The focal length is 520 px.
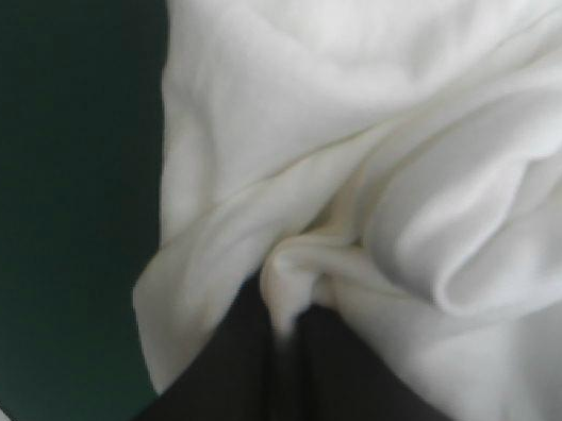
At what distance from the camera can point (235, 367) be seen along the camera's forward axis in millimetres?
83

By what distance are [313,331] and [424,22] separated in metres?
0.064

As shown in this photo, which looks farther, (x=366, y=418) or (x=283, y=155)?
(x=283, y=155)

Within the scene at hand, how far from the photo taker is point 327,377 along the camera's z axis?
0.264ft

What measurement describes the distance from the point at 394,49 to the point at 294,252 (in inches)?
1.78

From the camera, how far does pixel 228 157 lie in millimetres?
106

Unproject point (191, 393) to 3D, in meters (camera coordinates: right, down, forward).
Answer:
(-0.013, 0.026, 0.077)

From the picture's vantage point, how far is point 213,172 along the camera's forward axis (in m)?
0.108

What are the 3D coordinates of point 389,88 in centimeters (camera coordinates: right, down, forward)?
(2.1, -2.4, 10.3)

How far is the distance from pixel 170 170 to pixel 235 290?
2.8cm

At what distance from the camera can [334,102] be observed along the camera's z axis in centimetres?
10.2

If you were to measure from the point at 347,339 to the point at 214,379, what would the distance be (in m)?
0.024

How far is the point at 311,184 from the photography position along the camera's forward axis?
0.351ft

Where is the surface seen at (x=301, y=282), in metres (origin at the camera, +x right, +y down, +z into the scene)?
(0.004, 0.014, 0.106)

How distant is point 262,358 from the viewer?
0.286ft

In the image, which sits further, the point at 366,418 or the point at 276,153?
the point at 276,153

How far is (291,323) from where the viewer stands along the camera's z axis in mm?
103

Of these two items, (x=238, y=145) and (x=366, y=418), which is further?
(x=238, y=145)

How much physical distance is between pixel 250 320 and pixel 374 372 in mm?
25

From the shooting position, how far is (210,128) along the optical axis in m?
0.106

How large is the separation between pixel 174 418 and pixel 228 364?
15mm
